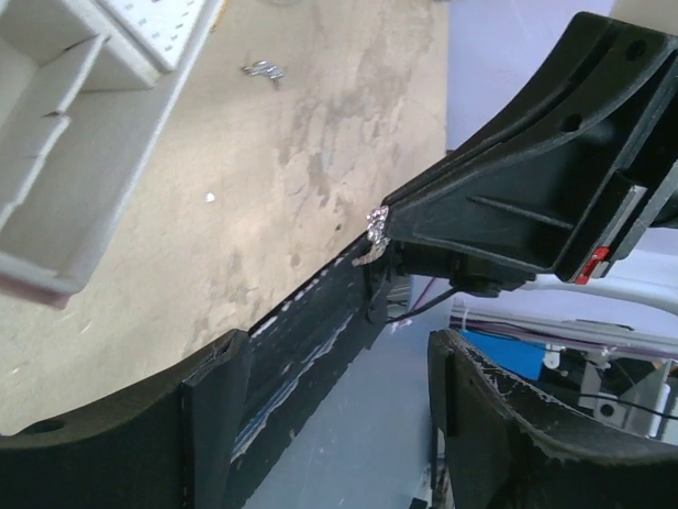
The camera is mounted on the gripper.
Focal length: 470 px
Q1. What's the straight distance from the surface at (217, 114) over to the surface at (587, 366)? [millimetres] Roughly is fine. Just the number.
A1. 848

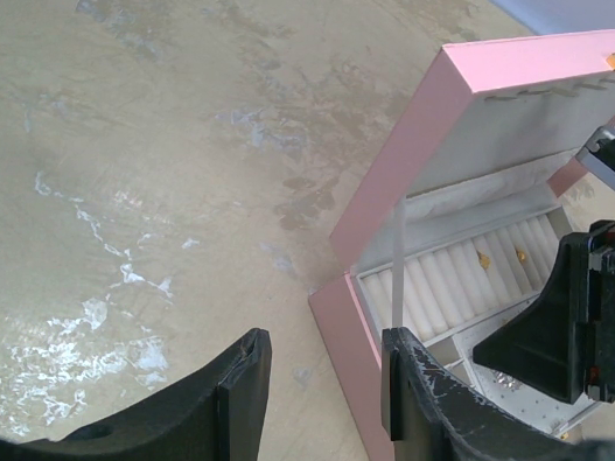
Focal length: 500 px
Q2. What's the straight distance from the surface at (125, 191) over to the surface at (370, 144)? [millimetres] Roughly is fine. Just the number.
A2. 223

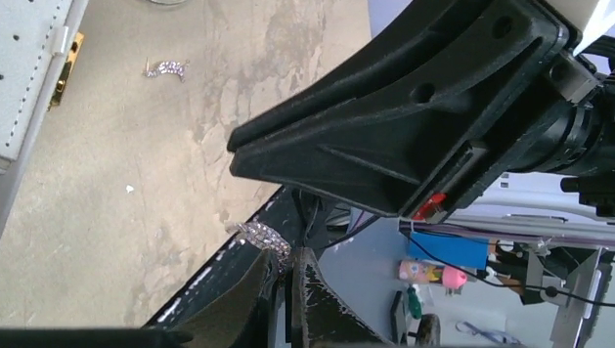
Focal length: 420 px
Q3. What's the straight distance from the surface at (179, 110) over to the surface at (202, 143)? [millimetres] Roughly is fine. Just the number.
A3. 36

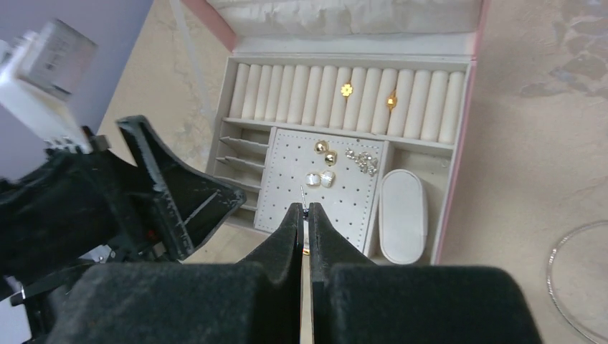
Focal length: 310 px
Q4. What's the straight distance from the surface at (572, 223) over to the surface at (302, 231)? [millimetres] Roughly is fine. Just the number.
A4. 274

